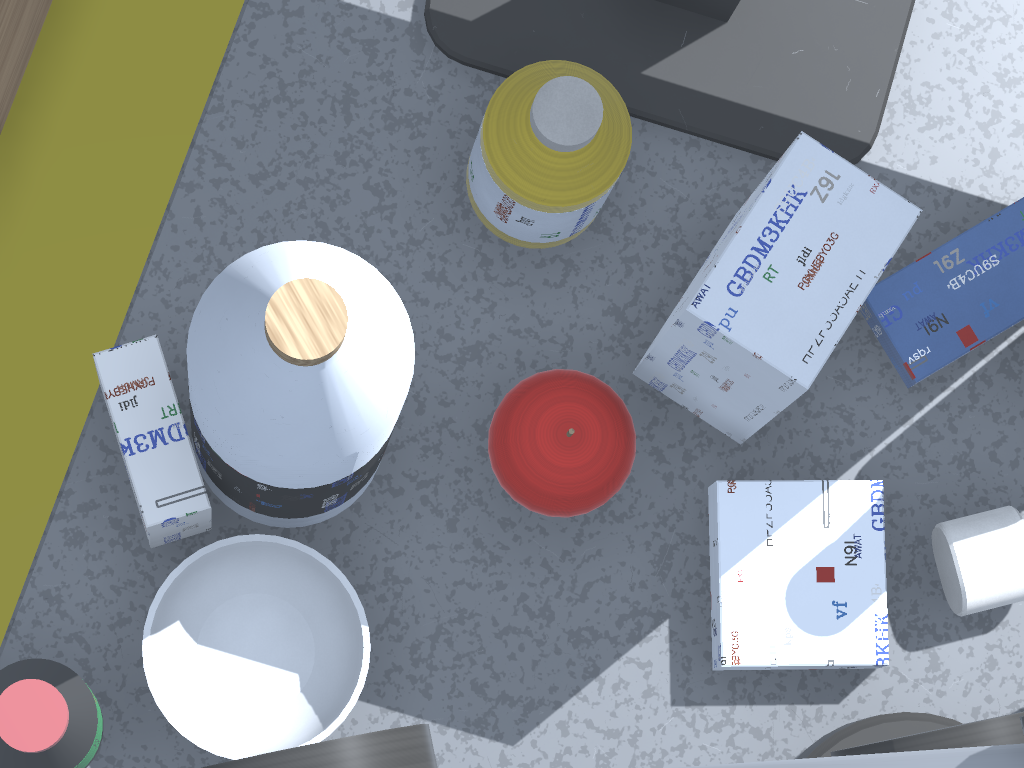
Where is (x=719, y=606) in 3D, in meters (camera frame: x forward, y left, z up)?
(1.470, -0.093, -0.100)

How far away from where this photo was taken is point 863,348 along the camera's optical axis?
1520mm

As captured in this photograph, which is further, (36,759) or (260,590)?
(260,590)

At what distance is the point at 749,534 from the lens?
4.837 ft

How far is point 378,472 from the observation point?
4.894ft

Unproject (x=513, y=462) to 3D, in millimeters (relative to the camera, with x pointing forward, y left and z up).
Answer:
(1447, -1, -35)

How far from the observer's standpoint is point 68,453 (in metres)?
2.406

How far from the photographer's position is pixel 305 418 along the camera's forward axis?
1231mm

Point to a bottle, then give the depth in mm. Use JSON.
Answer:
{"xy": [296, 380], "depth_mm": 1211}

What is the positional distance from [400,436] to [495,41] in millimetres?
189

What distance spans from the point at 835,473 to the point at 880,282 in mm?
90

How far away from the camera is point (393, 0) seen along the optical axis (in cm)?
152.5

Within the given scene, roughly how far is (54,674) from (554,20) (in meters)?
0.388

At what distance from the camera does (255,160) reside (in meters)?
1.508

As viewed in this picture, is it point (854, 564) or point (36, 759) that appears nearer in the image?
point (36, 759)

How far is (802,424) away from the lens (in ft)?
4.962

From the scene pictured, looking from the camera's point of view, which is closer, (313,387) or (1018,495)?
(313,387)

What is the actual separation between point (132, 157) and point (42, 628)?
1016 mm
